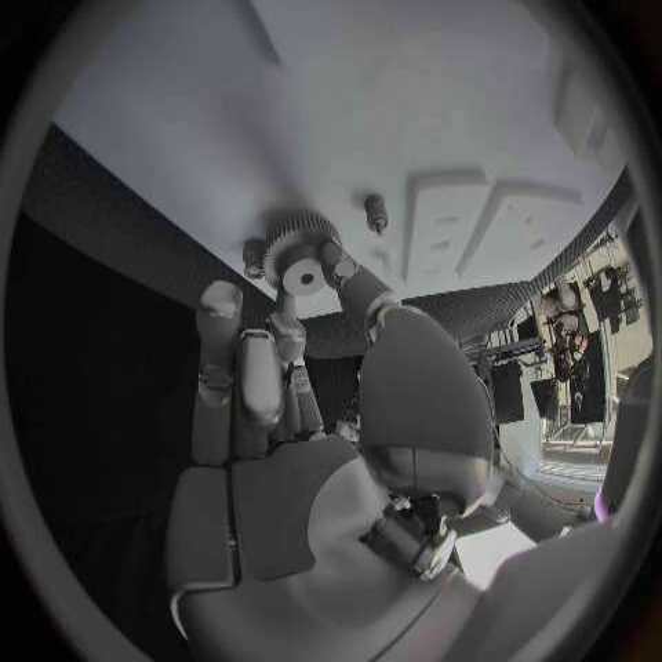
In terms of distance from the camera, does pixel [462, 210] exceed pixel [253, 242]?
no
Say the depth of pixel [411, 162]. [cm] No need to be exact.
I'd estimate 8 centimetres.
whether pixel [228, 225] is farther from the viewer than pixel [233, 253]
no
Can you estimate how far pixel [411, 162] is from pixel [283, 233] in cm? No need to be exact.
9 centimetres or so.
